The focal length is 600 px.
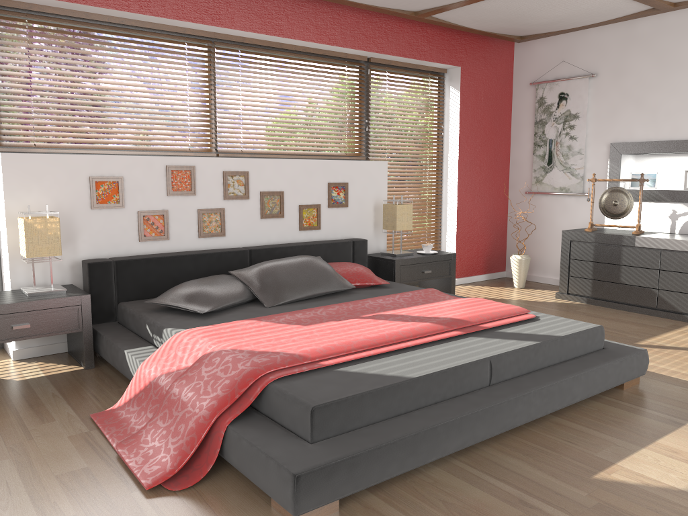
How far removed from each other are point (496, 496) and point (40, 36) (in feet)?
11.8

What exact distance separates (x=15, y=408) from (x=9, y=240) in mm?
1097

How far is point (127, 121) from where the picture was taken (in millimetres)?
4014

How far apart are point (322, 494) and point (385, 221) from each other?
328 centimetres

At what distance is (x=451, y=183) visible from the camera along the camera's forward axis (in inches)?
231

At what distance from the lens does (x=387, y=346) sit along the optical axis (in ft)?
8.62

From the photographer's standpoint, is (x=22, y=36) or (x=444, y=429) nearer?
(x=444, y=429)

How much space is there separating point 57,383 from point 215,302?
902 mm

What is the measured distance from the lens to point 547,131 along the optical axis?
5848 mm

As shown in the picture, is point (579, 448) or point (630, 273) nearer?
point (579, 448)

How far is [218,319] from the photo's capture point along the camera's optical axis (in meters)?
3.20

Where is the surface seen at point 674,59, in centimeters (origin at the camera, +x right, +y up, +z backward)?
(271, 163, -489)

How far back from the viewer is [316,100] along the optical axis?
194 inches

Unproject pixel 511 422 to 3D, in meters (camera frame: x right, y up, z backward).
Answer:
(0.68, -0.67, -2.42)

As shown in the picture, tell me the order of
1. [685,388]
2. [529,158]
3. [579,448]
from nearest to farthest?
[579,448]
[685,388]
[529,158]

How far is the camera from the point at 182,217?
403 cm

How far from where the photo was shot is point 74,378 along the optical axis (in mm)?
3184

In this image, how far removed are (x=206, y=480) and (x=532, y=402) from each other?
1341mm

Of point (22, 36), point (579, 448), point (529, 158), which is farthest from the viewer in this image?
point (529, 158)

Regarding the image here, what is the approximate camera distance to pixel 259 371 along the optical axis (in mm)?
2261

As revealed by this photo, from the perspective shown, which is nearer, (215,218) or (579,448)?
(579,448)

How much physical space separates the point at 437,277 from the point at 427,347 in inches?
92.2

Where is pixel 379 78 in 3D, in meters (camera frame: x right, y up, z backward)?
(0.32, 1.60, -5.32)
